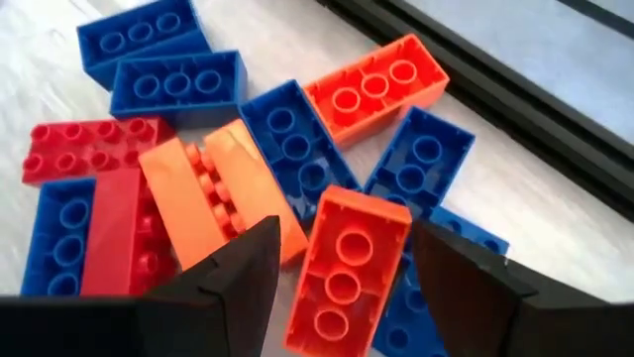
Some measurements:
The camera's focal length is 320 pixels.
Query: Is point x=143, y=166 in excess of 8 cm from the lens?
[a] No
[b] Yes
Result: [b] Yes
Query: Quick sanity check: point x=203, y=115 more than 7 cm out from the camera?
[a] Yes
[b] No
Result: [a] Yes
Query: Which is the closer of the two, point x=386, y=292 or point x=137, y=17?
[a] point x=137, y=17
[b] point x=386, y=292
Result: [b] point x=386, y=292
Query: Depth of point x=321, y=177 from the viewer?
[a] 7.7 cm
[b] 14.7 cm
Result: [b] 14.7 cm
